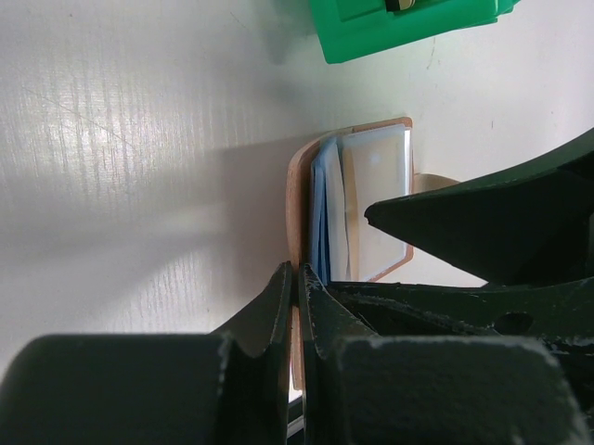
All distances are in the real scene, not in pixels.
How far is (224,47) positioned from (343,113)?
7.8 cm

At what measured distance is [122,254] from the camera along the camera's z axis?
143 millimetres

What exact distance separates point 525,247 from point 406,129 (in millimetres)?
121

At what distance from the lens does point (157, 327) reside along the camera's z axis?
0.522ft

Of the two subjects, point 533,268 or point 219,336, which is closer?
point 219,336

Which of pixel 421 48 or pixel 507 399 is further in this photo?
pixel 421 48

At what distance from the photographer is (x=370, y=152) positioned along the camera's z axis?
8.57 inches

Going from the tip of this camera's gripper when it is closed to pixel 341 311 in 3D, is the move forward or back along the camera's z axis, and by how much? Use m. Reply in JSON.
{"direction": "back", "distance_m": 0.056}

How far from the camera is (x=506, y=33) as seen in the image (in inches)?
12.02

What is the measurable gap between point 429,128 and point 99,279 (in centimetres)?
23.0

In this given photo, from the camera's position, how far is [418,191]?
261 mm

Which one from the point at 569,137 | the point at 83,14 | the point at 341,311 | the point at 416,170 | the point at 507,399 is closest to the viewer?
the point at 507,399

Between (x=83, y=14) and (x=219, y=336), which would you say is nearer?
(x=219, y=336)

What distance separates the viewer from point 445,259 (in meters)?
0.18

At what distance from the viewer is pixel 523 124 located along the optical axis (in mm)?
370

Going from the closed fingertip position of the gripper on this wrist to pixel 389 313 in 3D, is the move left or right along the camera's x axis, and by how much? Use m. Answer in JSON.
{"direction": "right", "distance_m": 0.031}

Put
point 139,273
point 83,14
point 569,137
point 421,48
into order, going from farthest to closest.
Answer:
point 569,137 → point 421,48 → point 139,273 → point 83,14

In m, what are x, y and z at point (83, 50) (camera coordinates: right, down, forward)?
(-0.071, -0.059, 0.120)

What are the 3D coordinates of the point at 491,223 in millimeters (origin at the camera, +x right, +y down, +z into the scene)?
(82, -2, 151)

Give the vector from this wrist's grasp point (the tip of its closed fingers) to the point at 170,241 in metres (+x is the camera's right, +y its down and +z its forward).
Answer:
(-0.052, -0.011, 0.005)

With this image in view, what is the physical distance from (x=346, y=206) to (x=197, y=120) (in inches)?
3.89

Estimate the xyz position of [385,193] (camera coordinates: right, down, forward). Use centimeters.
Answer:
(5.8, -2.3, 23.5)

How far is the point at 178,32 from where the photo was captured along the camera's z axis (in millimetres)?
138

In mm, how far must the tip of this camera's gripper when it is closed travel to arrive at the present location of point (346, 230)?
74

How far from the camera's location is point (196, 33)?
14.3 cm

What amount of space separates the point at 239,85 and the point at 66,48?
0.07 m

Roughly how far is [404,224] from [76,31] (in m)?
0.15
